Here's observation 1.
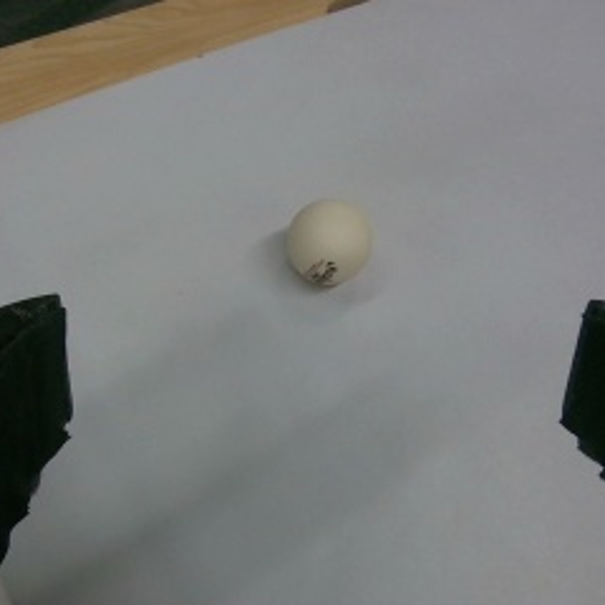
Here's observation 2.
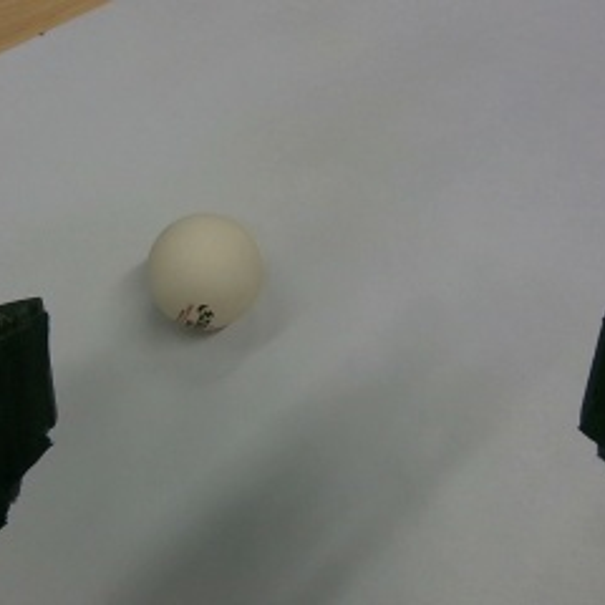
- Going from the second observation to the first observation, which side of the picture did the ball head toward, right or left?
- right
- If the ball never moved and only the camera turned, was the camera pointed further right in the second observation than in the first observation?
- yes
